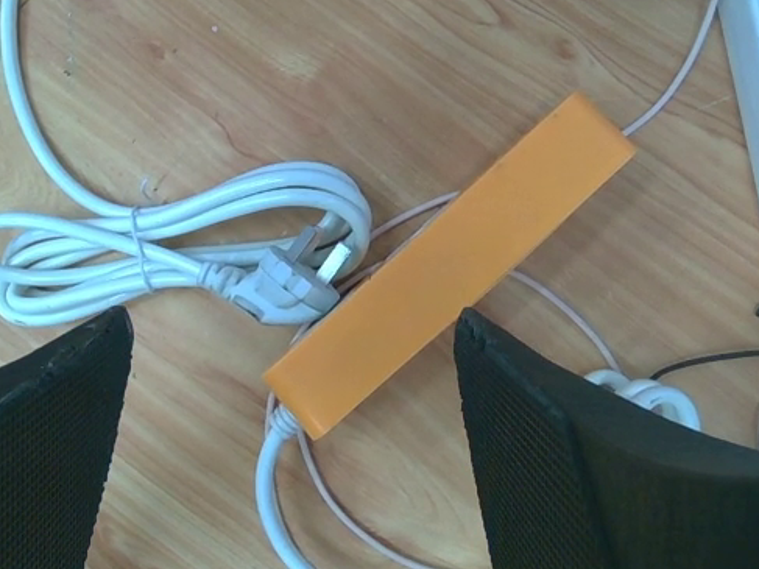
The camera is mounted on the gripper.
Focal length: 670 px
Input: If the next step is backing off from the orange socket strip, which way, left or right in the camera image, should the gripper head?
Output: left
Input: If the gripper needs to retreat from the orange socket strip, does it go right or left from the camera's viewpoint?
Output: left
